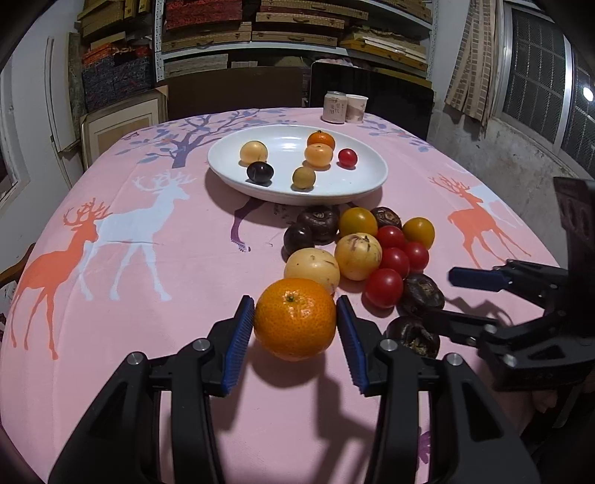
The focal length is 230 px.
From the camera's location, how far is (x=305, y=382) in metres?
0.13

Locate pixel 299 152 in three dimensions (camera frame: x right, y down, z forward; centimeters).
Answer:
(1.0, -15.8, 36.7)

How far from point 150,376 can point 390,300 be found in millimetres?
159

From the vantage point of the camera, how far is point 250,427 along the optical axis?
4.06 inches

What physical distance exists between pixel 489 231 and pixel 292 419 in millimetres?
373

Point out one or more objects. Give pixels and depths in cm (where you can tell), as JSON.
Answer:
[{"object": "white plate", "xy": [372, 182]}, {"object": "glossy tangerine", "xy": [295, 319], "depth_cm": 10.4}]

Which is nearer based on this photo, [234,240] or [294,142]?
[234,240]

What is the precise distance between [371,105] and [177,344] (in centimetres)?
161.1

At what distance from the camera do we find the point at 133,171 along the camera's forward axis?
31.3cm

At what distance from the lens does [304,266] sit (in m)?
0.16

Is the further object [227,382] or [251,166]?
[251,166]

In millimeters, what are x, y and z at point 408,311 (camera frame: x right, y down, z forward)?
(91, 52, 161)

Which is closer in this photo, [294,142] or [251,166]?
[251,166]

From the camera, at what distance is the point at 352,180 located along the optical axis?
0.31 meters

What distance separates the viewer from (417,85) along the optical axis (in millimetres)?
1177

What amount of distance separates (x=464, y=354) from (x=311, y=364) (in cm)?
13.3

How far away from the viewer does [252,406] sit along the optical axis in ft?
0.37

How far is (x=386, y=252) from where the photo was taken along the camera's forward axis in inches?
7.38
